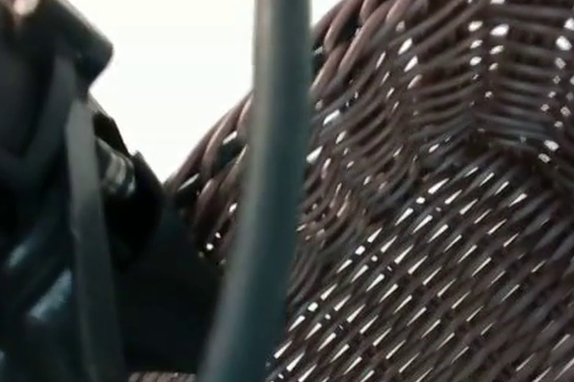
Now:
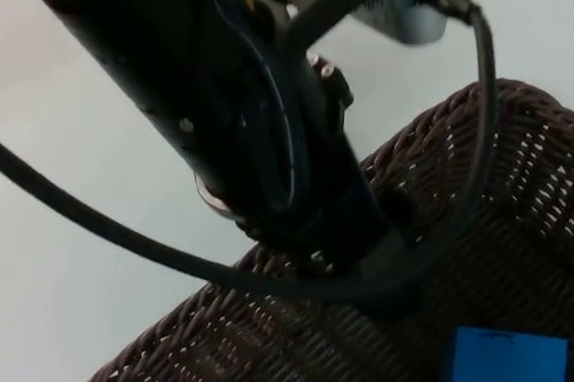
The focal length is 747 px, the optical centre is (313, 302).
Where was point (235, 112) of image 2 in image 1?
moved
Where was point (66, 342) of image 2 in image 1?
hidden
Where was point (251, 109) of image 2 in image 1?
moved
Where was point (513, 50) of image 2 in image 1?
out of view
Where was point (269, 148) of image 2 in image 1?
moved
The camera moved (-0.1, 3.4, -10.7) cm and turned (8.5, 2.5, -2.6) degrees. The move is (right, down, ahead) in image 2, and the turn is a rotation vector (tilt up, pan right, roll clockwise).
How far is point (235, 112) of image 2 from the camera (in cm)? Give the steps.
Match in image 1: it moved, so can't triangulate
Estimated depth ≈ 23.9 cm
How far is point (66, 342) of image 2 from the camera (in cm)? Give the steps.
Match in image 1: hidden, so can't triangulate
Estimated depth ≈ 42.5 cm
